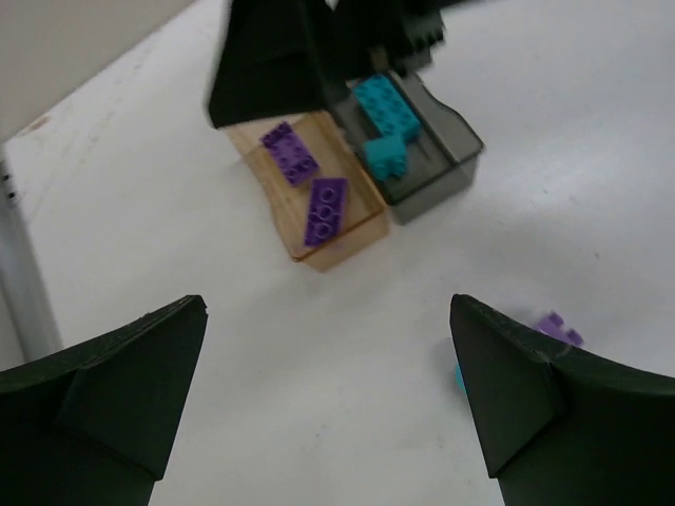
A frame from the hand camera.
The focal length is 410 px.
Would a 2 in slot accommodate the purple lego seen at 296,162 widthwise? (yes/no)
Yes.
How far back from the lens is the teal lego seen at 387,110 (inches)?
14.1 in.
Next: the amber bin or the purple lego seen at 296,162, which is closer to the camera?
The amber bin.
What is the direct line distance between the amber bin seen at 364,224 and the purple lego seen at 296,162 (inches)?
4.3 in.
